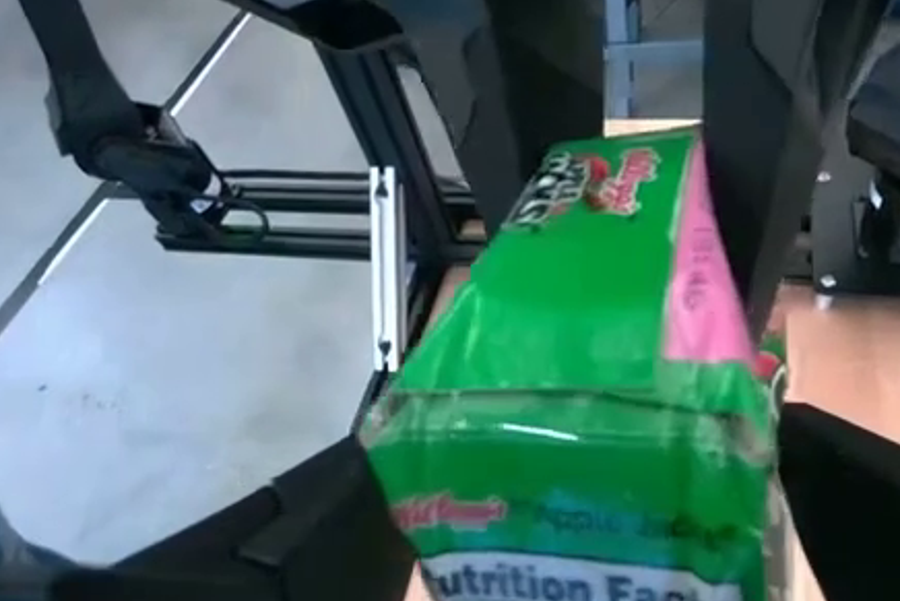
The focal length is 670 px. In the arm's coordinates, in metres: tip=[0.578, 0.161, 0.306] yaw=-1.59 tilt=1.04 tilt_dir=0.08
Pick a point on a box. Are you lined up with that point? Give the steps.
Box: pixel (585, 397)
Going straight down, the gripper lands at: (615, 432)
Offset right in the picture: about 0.000 m
Offset up in the picture: about -0.021 m (measured in the arm's xy plane; from this camera angle, the point appears above the landing spot)
Picture right, in the arm's axes = (cos(yaw), sin(yaw)) = (cos(-1.59), sin(-1.59)) = (-0.019, -1.000)
Picture up, in the arm's axes = (-sin(yaw), cos(yaw)) = (1.000, -0.019)
Move = offset right * picture right + offset up * picture up = 0.000 * (-0.019, -1.000) + (-0.021) * (1.000, -0.019) = (-0.021, 0.000) m
New position = tip + move = (0.578, 0.161) + (-0.021, 0.000) = (0.557, 0.161) m
Distance to move = sqrt((-0.021)^2 + 0.000^2) = 0.021 m
Lined up (within 0.02 m)? 0.021 >= 0.02, so no
